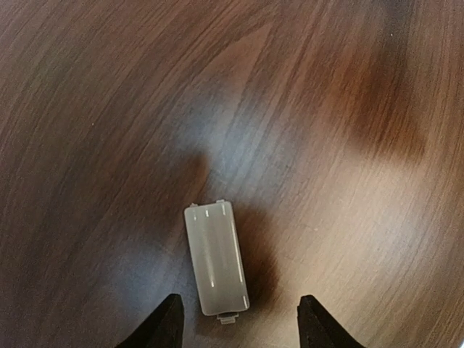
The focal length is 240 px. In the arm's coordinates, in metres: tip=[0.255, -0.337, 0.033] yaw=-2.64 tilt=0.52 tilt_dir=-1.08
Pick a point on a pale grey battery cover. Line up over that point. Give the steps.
Pale grey battery cover: pixel (212, 232)
Spot straight below the gripper: (240, 293)
Error right in the image ~ -0.015 m
Error up in the image ~ 0.030 m
Image right, in the arm's axes = (cos(yaw), sin(yaw)) = (cos(-2.64), sin(-2.64)) = (-0.877, -0.481)
Image up, in the arm's axes = (-sin(yaw), cos(yaw)) = (0.481, -0.877)
Move = error right * image right + error up * image up = -0.015 * (-0.877, -0.481) + 0.030 * (0.481, -0.877) = (0.028, -0.019) m
New position = tip + move = (0.255, -0.337) + (0.028, -0.019) = (0.283, -0.356) m
Length of the move = sqrt(0.028**2 + (-0.019)**2) = 0.034 m
Already lined up (within 0.02 m)? 0.034 >= 0.02, so no
